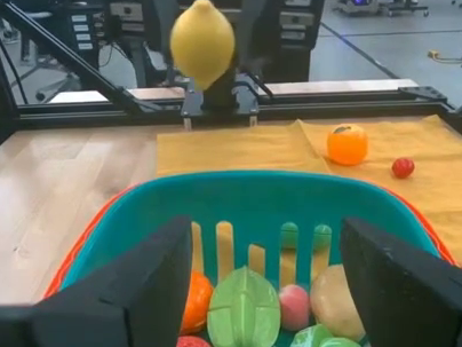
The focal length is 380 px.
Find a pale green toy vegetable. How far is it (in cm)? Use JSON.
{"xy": [245, 315], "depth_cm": 24.8}
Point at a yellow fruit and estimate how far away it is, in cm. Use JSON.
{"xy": [201, 34], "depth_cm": 23.5}
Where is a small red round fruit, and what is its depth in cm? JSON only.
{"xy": [403, 168], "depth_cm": 45.7}
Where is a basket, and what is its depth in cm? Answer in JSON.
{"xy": [257, 199], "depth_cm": 29.4}
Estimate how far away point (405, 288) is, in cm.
7.5
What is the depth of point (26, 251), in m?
0.37
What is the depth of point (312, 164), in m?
0.50
